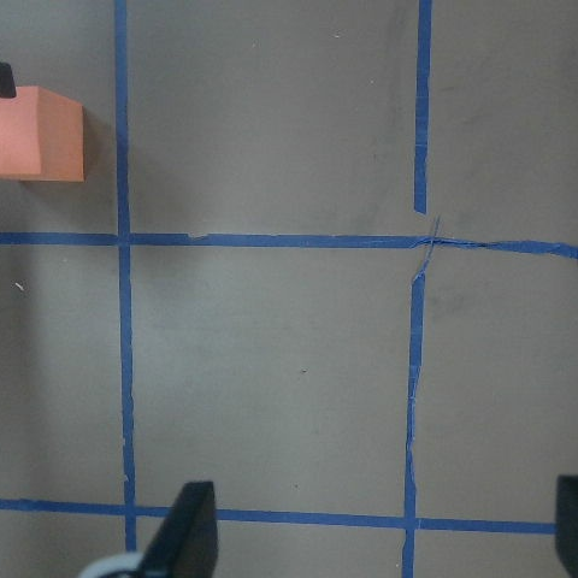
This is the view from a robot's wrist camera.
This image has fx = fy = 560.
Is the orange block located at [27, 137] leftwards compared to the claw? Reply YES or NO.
YES
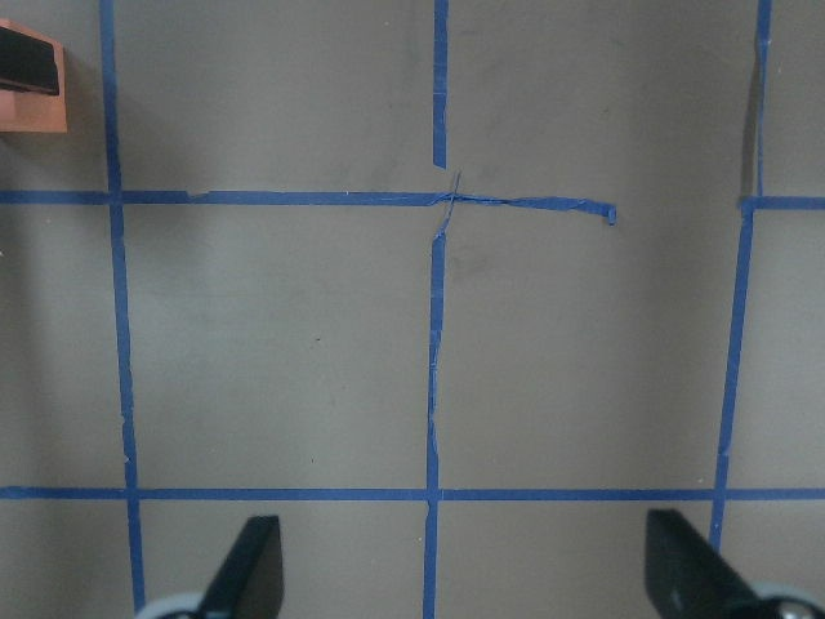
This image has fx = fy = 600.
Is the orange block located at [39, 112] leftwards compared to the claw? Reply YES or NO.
YES
